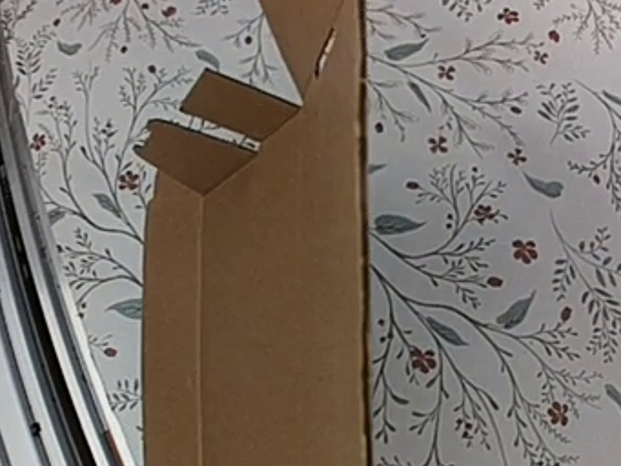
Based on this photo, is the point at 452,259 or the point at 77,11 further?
the point at 77,11

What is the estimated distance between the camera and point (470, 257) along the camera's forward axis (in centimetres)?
38.1

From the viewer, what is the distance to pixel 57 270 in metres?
0.41

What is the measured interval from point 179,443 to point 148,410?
2.6cm

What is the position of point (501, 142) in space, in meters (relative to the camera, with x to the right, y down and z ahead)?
(0.130, -0.062, 0.409)

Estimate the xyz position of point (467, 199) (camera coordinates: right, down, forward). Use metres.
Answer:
(0.102, -0.022, 0.396)

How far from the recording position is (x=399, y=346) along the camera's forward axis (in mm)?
365

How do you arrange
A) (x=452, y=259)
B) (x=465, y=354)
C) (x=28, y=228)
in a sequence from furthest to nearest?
(x=28, y=228), (x=452, y=259), (x=465, y=354)

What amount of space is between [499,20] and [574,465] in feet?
1.08

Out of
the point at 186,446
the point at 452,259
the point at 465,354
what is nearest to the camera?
the point at 186,446

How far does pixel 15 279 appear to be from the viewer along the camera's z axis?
0.41 meters

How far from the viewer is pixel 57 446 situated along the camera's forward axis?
35.8cm

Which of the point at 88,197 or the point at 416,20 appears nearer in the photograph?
the point at 88,197

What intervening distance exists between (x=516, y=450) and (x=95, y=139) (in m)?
0.36

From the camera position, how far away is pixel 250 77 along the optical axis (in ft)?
1.48

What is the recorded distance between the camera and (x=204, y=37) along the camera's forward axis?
1.544 feet

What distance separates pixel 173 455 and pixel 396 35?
0.33m

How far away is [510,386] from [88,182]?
1.041ft

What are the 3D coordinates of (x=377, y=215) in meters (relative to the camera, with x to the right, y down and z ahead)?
(0.043, -0.011, 0.398)

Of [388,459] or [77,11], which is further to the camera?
[77,11]

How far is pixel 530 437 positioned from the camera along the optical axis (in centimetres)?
33.4

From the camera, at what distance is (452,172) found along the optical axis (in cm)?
40.4

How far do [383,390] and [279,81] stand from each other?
0.23 meters
